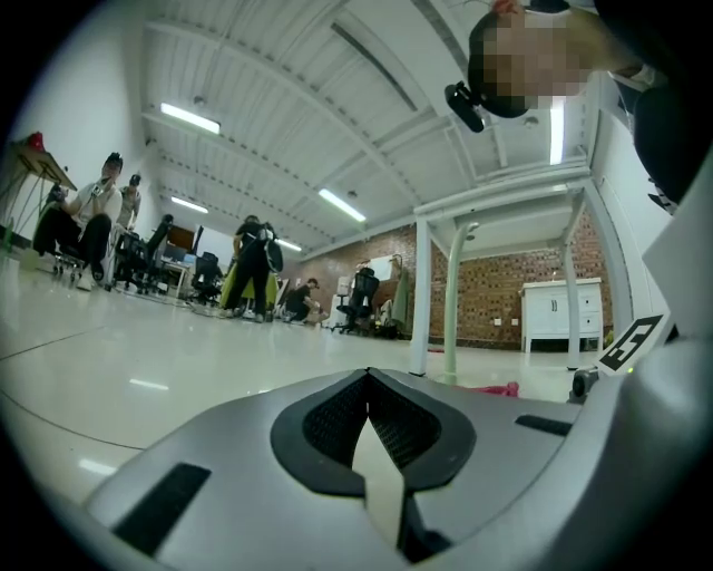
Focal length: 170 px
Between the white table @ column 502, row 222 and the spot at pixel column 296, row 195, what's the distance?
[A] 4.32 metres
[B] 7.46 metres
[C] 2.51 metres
A
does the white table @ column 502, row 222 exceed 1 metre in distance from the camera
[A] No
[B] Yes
A
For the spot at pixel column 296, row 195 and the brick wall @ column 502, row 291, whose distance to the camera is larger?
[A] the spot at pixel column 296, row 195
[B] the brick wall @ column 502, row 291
A
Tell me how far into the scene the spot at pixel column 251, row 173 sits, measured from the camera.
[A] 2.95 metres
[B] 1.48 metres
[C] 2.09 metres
A
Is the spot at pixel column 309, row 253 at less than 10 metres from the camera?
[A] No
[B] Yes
B
